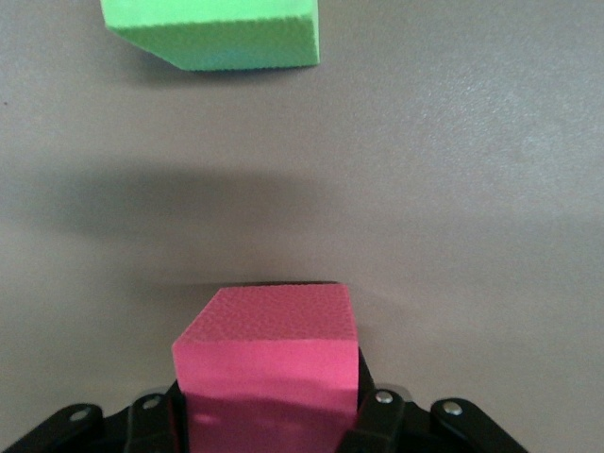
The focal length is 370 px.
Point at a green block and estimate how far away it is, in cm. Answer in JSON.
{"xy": [218, 32], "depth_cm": 10.5}
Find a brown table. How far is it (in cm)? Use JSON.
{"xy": [471, 189], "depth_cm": 16.3}
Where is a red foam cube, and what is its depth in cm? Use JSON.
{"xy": [267, 363], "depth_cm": 11.1}
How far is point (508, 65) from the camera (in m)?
0.153
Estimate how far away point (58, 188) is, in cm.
17.2
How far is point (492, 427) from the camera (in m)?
0.096
